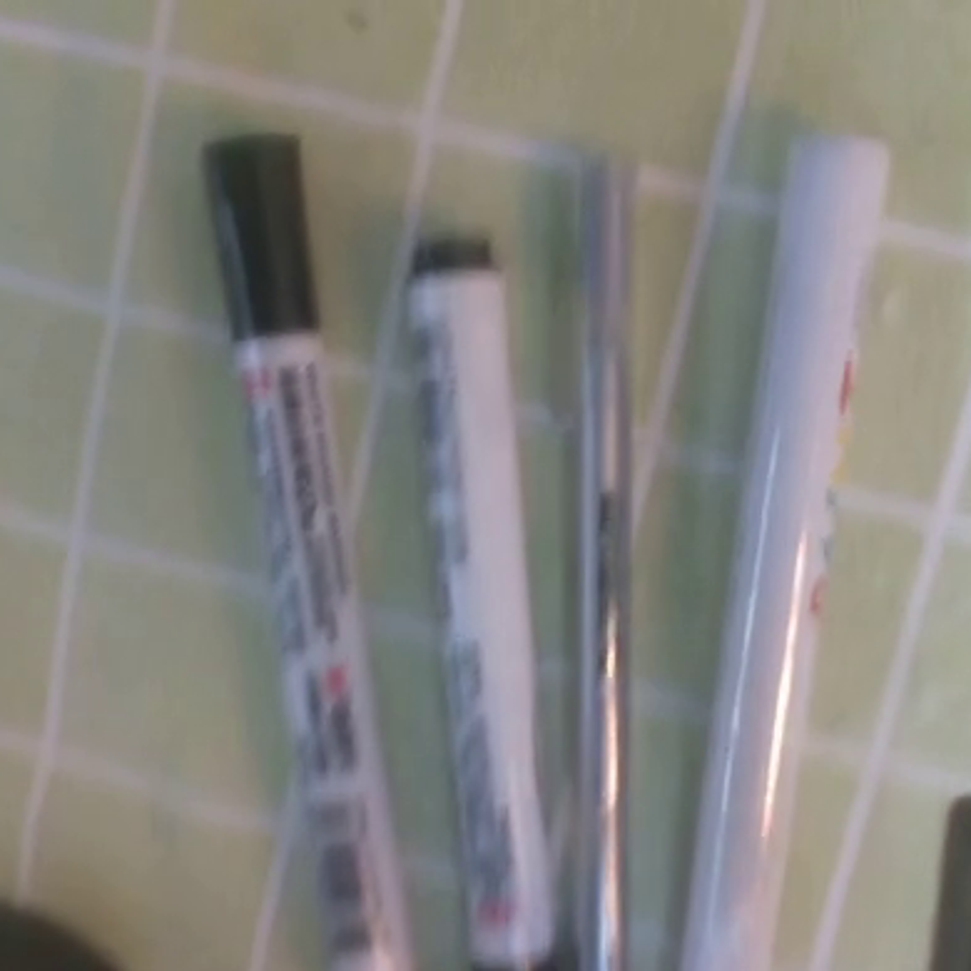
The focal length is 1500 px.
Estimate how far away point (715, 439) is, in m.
0.243
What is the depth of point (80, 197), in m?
0.260
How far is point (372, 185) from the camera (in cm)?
24.9
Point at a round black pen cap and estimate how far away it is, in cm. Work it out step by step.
Location: (250, 173)
Edge pixels: (249, 135), (271, 335)
Size in the image = √((271 - 249)² + (335 - 135)²) = 201 px
Actual size ≈ 3.1 cm
Depth = focal length × actual size / size in the image = 1500 × 3.1 / 201 = 23.1 cm
